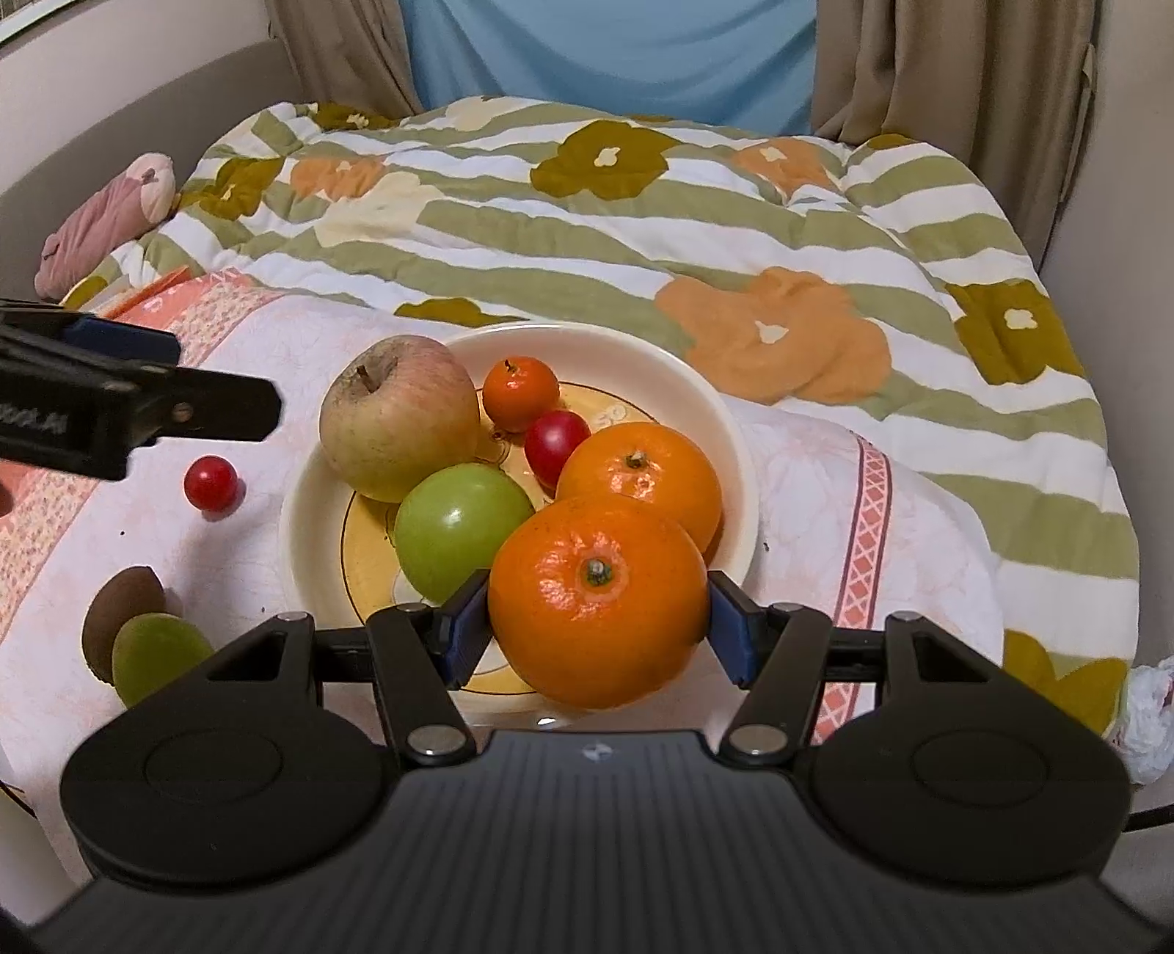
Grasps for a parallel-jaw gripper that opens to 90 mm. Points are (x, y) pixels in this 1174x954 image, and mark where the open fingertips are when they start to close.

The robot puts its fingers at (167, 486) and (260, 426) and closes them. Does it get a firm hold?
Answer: No

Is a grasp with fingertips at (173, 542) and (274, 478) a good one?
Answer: No

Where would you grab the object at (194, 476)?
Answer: [[171, 522], [269, 458]]

